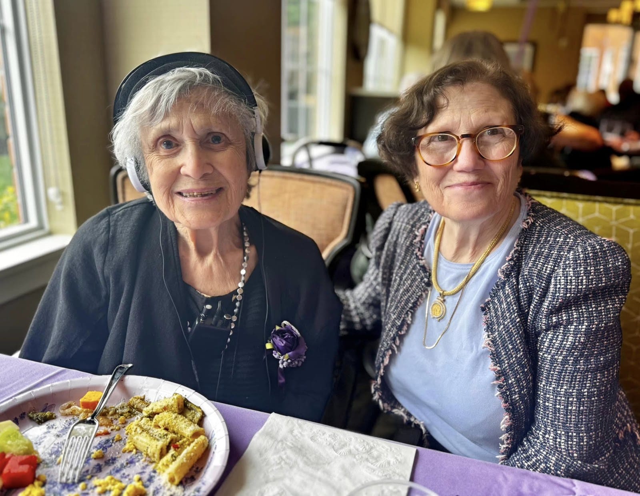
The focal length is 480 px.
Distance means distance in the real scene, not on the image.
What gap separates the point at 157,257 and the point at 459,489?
576 mm

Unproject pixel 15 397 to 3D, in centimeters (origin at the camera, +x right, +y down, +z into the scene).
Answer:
(-48, 24, 75)

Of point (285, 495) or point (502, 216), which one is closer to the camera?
point (285, 495)

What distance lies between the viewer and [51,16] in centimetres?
83

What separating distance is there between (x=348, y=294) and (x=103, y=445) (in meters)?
0.59

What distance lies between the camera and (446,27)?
10.5 meters

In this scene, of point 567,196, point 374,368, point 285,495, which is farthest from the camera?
point 567,196

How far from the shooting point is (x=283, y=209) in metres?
0.98

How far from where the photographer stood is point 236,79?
75 cm

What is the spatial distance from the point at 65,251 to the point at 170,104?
34 cm

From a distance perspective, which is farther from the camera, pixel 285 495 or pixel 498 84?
pixel 498 84

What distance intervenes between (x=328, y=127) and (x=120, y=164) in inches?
179

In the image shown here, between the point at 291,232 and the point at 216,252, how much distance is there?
150mm

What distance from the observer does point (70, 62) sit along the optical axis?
87 cm

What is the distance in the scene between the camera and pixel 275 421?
0.75 meters

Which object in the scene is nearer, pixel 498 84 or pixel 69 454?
pixel 69 454

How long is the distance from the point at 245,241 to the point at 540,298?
517 mm

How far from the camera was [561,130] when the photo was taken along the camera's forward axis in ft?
3.23

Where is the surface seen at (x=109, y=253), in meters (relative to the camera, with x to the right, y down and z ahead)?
(-0.36, 0.01, 0.81)

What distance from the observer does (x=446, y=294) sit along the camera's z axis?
3.07 feet

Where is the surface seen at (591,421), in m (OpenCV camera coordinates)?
(0.45, 0.29, 0.79)

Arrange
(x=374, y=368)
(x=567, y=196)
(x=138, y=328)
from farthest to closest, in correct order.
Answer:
(x=567, y=196) → (x=374, y=368) → (x=138, y=328)

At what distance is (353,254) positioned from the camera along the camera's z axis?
115 cm
